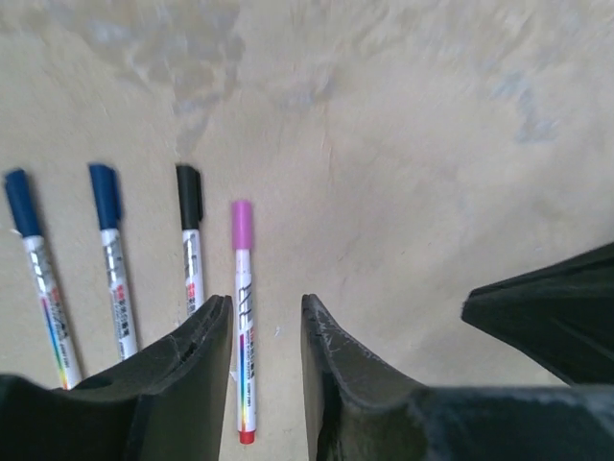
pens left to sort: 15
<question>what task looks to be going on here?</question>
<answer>The gripper seems to be lining up pens side by side or picking one up.</answer>
<question>How far do I shift left or right to line up with the pink-capped pen at 244,332 (cm)?</question>
<answer>Probably 2 cm to the left.</answer>
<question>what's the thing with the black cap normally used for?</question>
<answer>Writing or drawing</answer>
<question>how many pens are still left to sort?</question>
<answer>There are 15 pens left to sort.</answer>
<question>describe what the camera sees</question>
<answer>Four capped pens with white barrels lie in a row on a worn, light-coloured surface, with dark gripper fingers at the bottom edge and another dark shape at the right.</answer>
